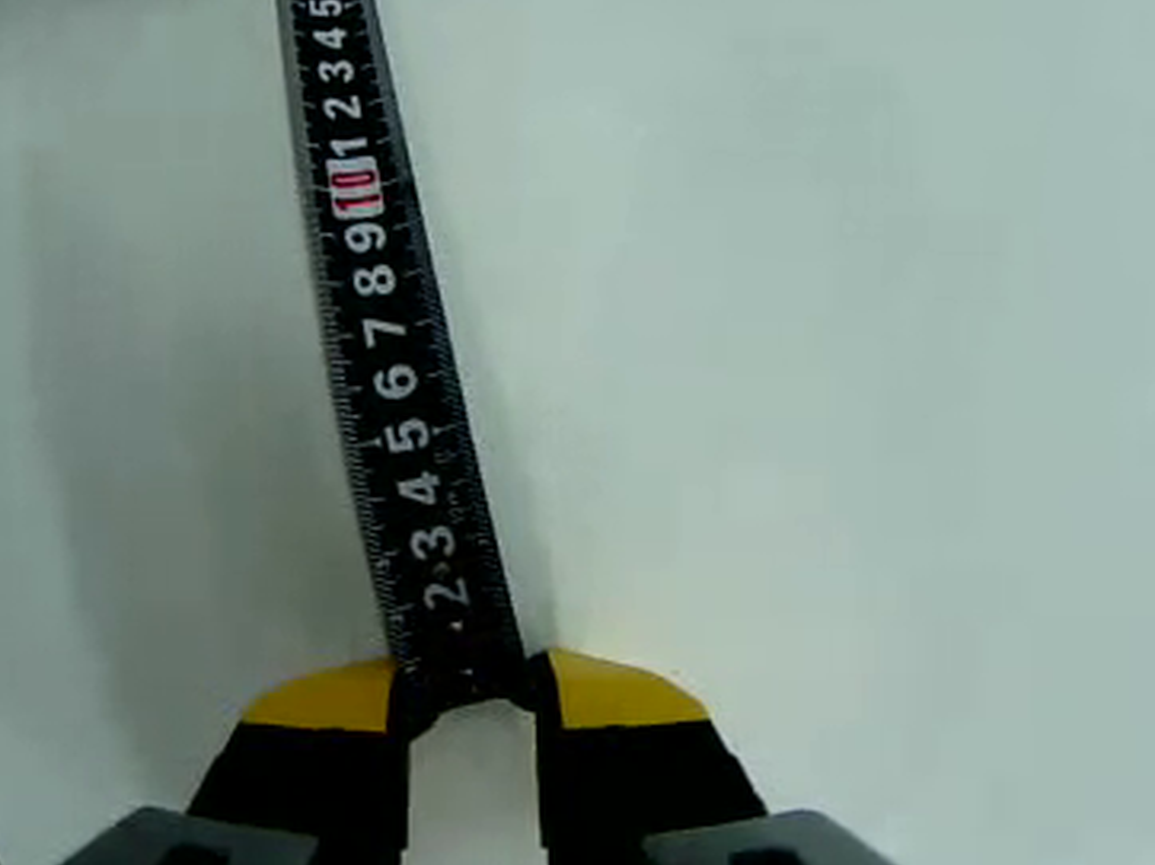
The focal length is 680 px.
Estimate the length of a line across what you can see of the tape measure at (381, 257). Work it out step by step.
Physical size: about 2.2 cm
Endpoints: (318, 272), (426, 247)
Apparent size = sqrt((426 - 318)^2 + (272 - 247)^2) = 111 px
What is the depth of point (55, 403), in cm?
14.0
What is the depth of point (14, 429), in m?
0.140
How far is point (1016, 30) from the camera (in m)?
0.142
